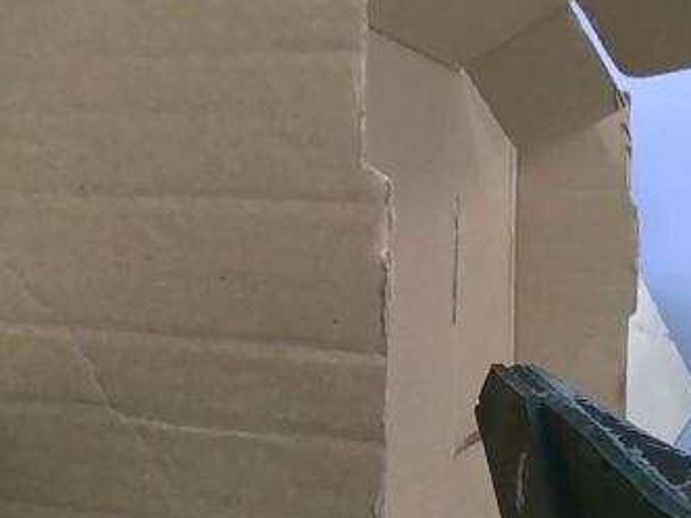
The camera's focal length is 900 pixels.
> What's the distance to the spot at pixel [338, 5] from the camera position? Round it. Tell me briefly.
In this image, the depth of the spot at pixel [338, 5] is roughly 0.11 metres.
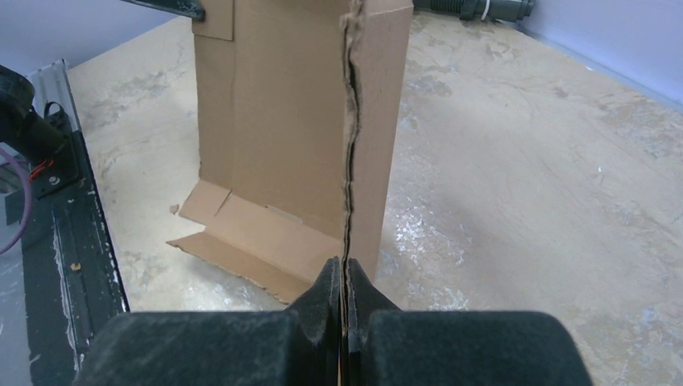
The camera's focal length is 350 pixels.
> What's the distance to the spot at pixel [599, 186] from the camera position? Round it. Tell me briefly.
In this image, the depth of the spot at pixel [599, 186] is roughly 0.41 metres.
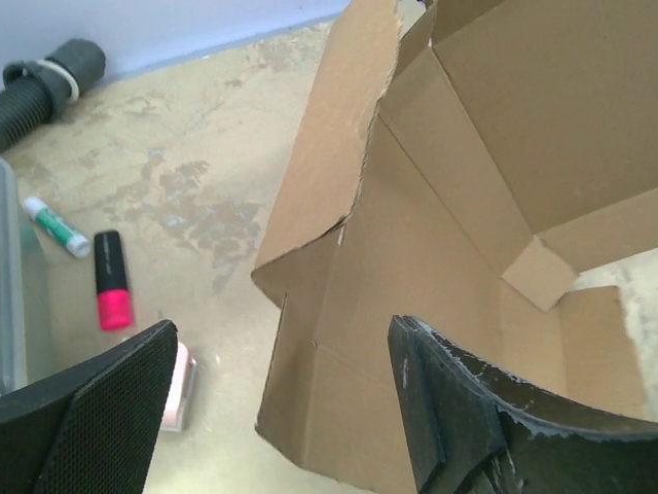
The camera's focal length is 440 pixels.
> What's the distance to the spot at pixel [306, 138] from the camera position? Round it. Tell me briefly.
In this image, the depth of the spot at pixel [306, 138] is roughly 0.21 metres.
